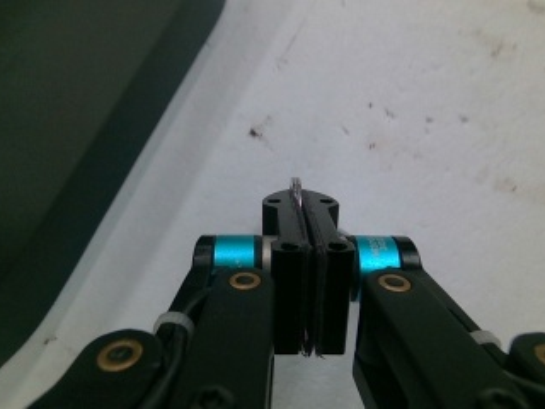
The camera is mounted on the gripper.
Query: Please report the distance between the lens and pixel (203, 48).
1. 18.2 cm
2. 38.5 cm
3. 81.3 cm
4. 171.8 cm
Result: 1
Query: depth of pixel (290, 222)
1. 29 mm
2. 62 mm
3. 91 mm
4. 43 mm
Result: 3
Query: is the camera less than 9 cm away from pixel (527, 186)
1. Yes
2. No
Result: 2
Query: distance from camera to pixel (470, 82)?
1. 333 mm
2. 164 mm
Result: 2
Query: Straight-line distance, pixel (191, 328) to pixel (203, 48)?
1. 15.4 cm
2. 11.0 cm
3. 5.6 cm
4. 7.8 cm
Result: 1
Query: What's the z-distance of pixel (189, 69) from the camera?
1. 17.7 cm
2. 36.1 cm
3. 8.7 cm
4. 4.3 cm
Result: 1
